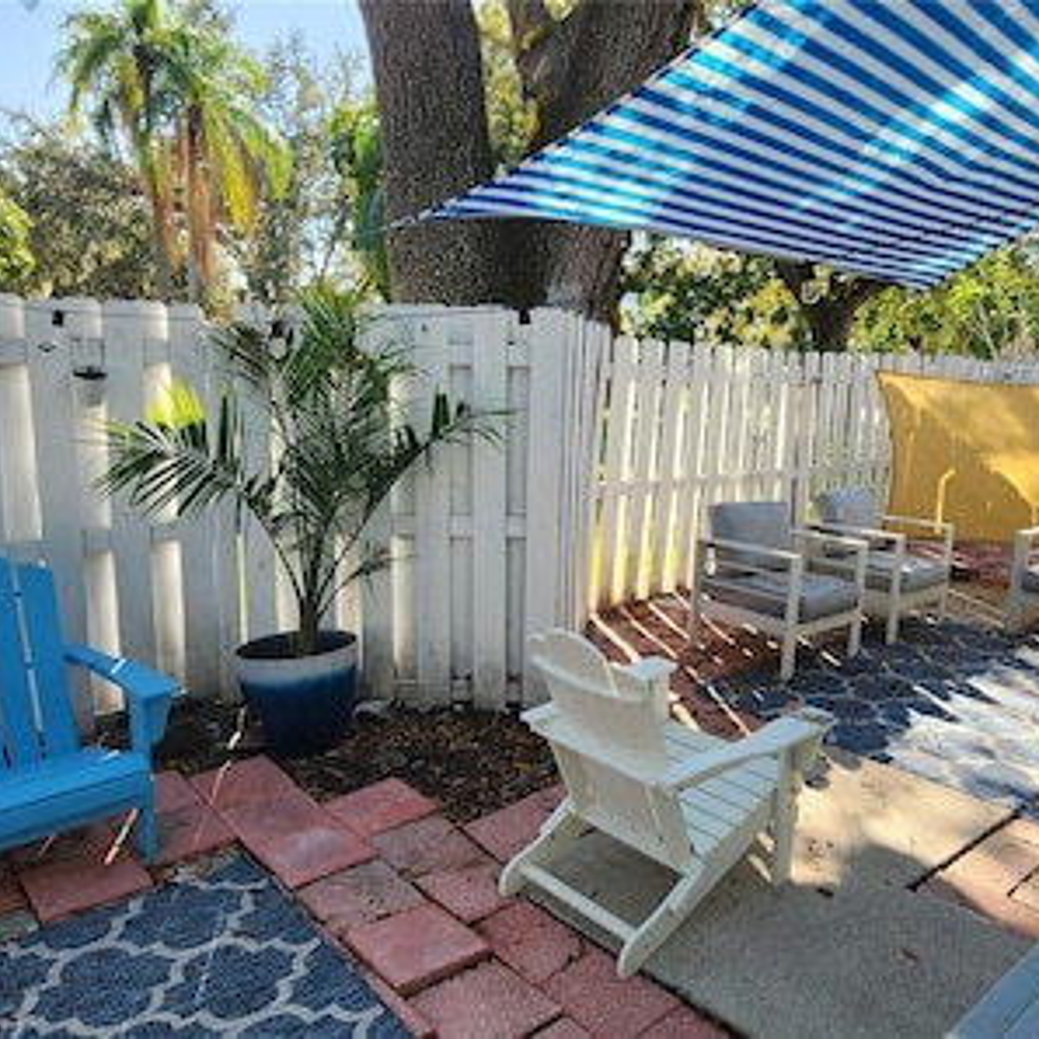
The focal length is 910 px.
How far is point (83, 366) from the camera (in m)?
3.376
